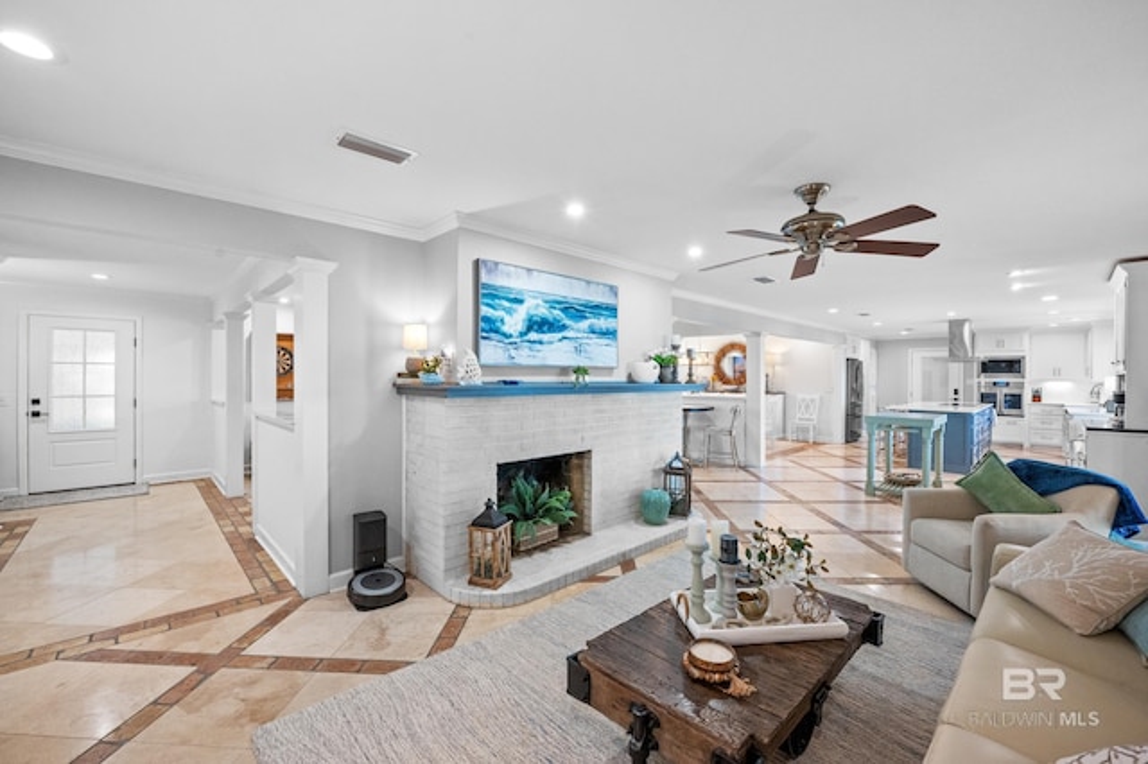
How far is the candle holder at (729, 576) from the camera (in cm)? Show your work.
Opposite edges: (729, 533), (726, 620)
Actual size ≈ 34.3 cm
Apparent size = √((729 - 726)² + (620 - 533)²) = 87 px
Focal length ≈ 500 px
Distance = focal length × actual size / apparent size = 500 × 34.3 / 87 = 197.1 cm
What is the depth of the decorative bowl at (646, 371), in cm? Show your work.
Opposite edges: (627, 371), (660, 371)
Actual size ≈ 29.8 cm
Apparent size = 660 - 627 = 33 px
Distance = focal length × actual size / apparent size = 500 × 29.8 / 33 = 451.5 cm
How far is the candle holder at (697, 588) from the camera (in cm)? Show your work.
Opposite edges: (694, 543), (700, 623)
Actual size ≈ 31.2 cm
Apparent size = √((700 - 694)² + (623 - 543)²) = 80 px
Distance = focal length × actual size / apparent size = 500 × 31.2 / 80 = 195.0 cm
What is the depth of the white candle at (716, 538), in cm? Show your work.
Opposite edges: (716, 519), (716, 559)
Actual size ≈ 17.0 cm
Apparent size = 559 - 519 = 40 px
Distance = focal length × actual size / apparent size = 500 × 17.0 / 40 = 212.5 cm
